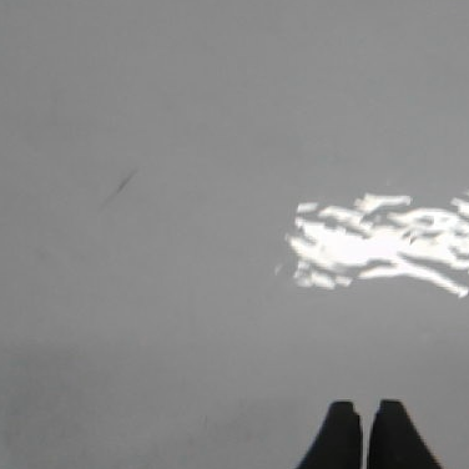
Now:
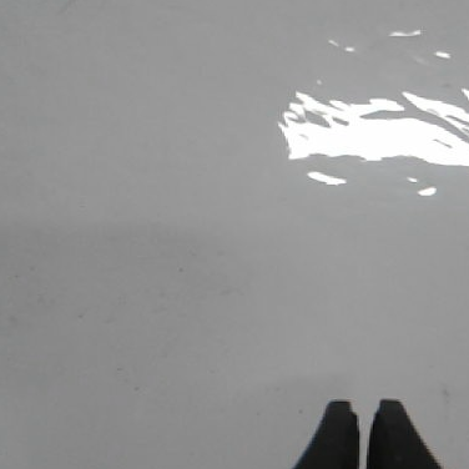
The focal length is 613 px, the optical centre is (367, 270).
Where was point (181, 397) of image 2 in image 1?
out of view
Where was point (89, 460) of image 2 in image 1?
out of view
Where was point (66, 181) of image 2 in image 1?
[91, 349]
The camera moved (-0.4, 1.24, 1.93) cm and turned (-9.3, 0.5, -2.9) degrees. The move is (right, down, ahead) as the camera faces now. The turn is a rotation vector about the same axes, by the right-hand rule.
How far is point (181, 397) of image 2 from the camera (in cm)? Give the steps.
Match in image 1: out of view, so can't triangulate
Depth by eye ≈ 15.7 cm
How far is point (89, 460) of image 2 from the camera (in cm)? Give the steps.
Match in image 1: out of view, so can't triangulate
Depth by eye ≈ 15.1 cm
